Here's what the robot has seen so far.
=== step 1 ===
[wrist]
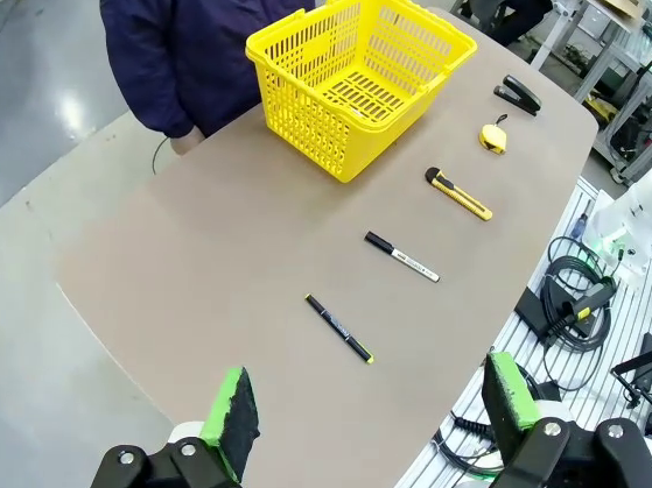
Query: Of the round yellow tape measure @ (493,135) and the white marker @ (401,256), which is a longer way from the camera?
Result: round yellow tape measure
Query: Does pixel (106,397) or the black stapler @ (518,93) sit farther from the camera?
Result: pixel (106,397)
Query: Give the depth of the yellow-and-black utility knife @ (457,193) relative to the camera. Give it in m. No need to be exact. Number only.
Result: 0.74
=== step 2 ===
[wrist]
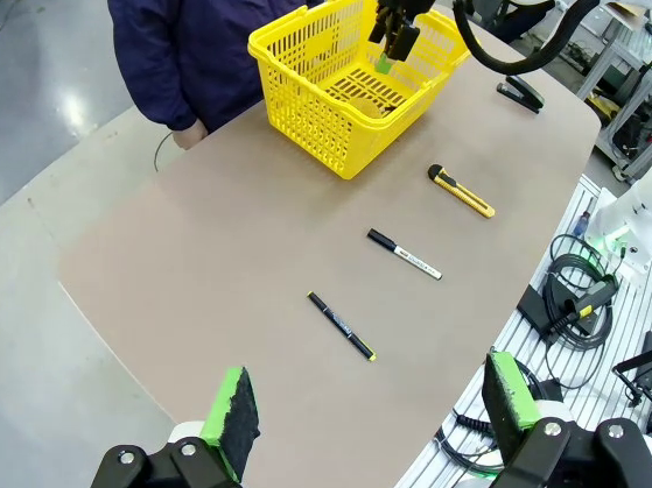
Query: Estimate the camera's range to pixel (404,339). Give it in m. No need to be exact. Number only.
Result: 0.60
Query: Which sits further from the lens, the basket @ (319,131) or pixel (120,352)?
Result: basket @ (319,131)
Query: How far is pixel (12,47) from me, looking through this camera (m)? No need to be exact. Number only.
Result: 1.98
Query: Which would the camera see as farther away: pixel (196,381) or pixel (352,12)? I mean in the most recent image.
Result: pixel (352,12)
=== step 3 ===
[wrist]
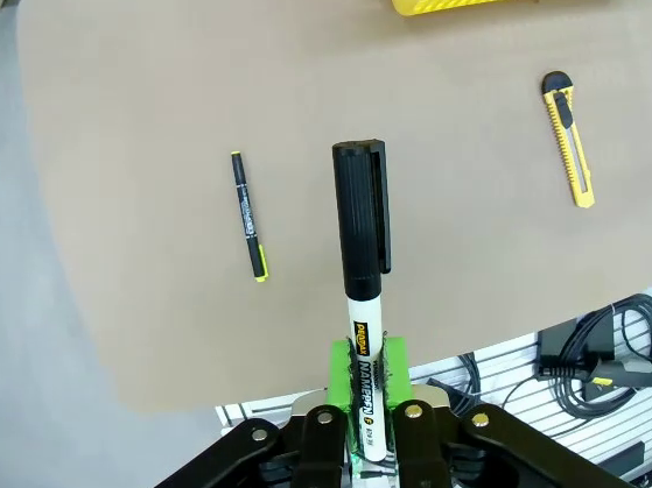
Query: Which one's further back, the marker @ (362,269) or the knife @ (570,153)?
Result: knife
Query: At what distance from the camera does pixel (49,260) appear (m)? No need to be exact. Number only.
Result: 1.37
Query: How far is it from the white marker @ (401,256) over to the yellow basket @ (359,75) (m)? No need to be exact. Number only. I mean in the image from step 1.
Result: 0.43
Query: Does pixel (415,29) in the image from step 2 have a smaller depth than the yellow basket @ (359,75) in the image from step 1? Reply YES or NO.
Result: YES
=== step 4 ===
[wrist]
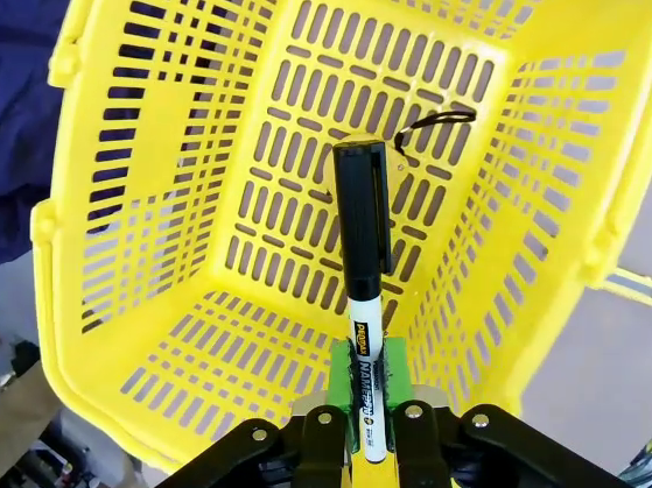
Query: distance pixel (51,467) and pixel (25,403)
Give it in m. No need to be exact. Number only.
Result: 1.20
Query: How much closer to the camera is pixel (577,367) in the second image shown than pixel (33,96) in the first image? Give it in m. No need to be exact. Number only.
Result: 1.05
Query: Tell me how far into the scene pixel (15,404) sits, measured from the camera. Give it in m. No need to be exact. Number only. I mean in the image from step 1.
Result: 1.18
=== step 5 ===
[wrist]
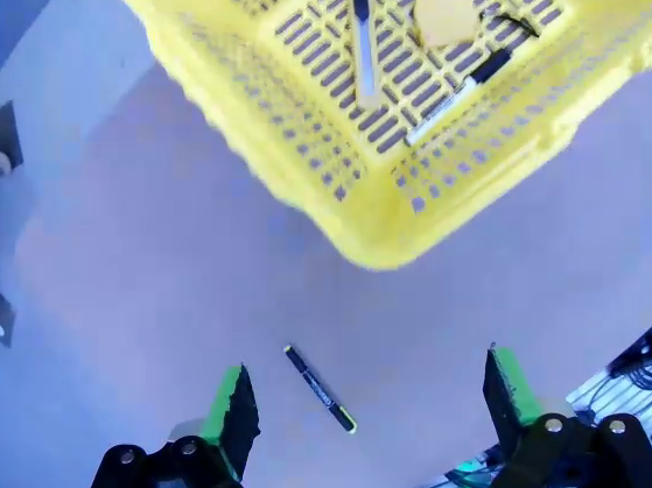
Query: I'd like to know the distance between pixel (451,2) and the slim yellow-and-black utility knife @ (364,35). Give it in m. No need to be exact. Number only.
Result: 0.09
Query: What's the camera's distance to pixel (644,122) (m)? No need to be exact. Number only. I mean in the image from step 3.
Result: 0.37
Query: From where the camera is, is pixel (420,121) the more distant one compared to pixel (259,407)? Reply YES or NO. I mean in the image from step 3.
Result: NO
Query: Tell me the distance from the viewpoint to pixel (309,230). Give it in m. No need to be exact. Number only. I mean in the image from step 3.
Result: 0.42
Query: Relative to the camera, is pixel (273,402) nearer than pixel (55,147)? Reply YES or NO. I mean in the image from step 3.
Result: NO
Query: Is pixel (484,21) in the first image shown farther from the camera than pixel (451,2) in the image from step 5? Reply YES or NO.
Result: YES
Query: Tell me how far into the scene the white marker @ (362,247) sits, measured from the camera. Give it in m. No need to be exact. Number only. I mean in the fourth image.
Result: 0.12
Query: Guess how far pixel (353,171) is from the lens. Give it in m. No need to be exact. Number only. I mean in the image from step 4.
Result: 0.12
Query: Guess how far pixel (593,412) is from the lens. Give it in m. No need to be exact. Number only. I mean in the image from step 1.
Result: 0.74
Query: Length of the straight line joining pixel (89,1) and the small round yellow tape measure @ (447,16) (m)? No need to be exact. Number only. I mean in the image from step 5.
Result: 1.53
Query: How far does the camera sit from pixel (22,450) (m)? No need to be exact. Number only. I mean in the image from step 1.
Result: 1.11
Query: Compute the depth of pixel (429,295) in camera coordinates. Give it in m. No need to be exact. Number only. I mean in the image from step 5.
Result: 0.42
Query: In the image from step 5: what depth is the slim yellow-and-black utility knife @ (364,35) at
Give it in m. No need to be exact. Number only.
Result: 0.35
